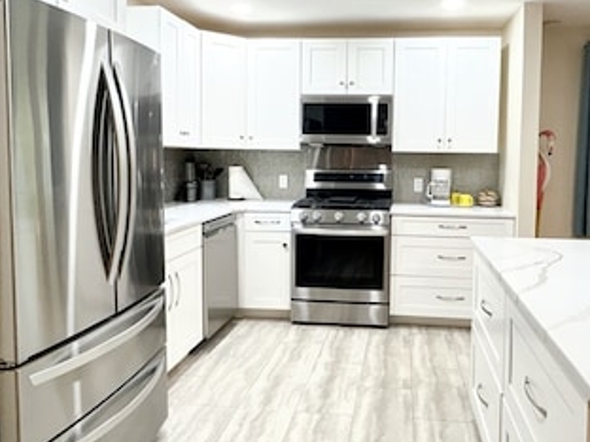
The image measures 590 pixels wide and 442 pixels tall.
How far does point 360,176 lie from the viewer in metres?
4.02

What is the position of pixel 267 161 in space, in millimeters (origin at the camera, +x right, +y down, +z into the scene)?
(-217, -583, 4377)

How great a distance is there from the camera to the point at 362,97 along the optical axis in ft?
12.2

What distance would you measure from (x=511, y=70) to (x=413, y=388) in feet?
8.18

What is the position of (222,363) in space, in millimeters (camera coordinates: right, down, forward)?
(-427, 880, 3154)

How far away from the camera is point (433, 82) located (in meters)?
3.62

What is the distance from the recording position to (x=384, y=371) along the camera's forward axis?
2.93 m

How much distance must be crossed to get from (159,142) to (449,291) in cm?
244

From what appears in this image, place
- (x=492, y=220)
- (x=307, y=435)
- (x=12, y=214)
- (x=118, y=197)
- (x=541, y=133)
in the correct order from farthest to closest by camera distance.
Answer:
(x=541, y=133)
(x=492, y=220)
(x=307, y=435)
(x=118, y=197)
(x=12, y=214)

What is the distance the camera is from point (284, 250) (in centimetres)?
379

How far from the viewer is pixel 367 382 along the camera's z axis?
2.79 meters

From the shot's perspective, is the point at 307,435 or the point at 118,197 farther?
the point at 307,435

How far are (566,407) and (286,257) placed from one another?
9.45 feet

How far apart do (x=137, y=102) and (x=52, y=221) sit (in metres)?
0.60

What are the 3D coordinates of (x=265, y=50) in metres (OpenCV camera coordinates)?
(-0.22, -1.47, 3.89)

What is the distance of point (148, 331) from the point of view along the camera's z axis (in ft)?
6.86

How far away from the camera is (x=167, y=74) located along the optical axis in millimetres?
3226

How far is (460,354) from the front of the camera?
3.12m

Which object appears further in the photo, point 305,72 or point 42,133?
point 305,72

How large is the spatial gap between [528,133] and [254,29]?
252 cm

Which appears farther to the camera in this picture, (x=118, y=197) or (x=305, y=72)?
(x=305, y=72)

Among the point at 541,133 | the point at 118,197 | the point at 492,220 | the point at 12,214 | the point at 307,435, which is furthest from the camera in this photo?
the point at 541,133

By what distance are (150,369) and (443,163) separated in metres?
2.96
